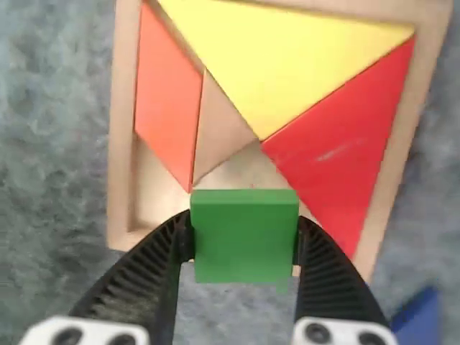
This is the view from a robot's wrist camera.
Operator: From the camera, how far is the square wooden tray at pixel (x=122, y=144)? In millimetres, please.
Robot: 140mm
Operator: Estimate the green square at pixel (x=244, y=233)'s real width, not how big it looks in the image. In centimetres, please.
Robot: 3.8cm
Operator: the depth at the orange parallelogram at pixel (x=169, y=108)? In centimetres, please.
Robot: 13.3cm
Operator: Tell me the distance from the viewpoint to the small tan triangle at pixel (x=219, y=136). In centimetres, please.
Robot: 13.6cm
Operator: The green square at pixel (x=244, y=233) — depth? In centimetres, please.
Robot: 11.7cm
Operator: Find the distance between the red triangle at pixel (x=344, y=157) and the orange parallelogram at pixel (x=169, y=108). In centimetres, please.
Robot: 7.5cm
